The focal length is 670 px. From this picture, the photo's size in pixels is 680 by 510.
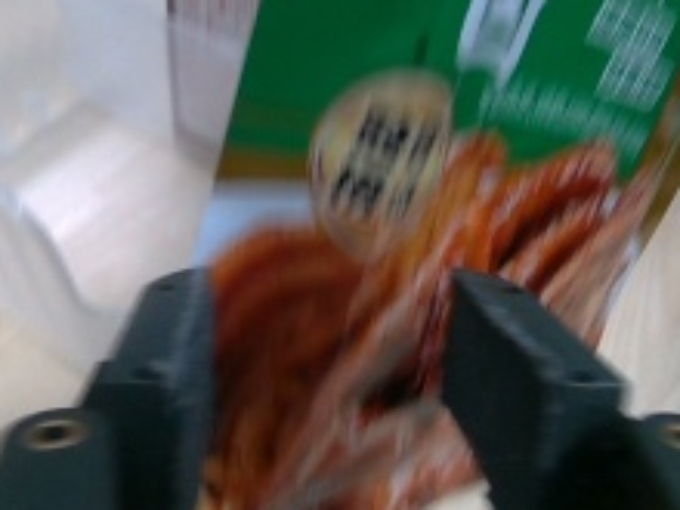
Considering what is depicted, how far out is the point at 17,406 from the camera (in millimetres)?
202

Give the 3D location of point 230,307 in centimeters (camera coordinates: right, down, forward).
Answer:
(-2.0, 1.0, 12.0)

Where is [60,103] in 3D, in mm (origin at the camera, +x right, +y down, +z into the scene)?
(-125, -68, 292)

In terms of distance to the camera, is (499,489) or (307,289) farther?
(307,289)

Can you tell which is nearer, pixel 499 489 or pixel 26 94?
pixel 499 489

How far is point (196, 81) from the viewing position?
0.828 feet

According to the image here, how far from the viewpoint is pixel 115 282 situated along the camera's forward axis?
0.785 feet

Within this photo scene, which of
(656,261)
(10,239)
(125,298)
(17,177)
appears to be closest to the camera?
(10,239)

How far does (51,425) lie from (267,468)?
0.231 ft

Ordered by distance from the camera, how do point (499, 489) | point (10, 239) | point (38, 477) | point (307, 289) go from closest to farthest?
1. point (38, 477)
2. point (499, 489)
3. point (307, 289)
4. point (10, 239)

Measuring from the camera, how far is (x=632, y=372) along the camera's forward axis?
0.823ft

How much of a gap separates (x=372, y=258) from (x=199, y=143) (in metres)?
0.166

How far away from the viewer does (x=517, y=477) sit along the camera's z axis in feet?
0.267

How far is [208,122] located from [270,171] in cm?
15.9

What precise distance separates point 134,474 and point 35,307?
0.133 m

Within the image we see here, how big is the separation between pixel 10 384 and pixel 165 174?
0.359 feet

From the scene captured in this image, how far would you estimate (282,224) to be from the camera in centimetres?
12.0

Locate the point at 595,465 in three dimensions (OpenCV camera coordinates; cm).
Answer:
(2.8, 2.3, 7.6)

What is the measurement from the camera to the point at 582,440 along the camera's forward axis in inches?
2.97

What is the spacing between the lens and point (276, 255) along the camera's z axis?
0.398 feet

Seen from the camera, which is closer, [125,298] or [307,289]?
[307,289]

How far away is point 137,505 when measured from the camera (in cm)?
7.3
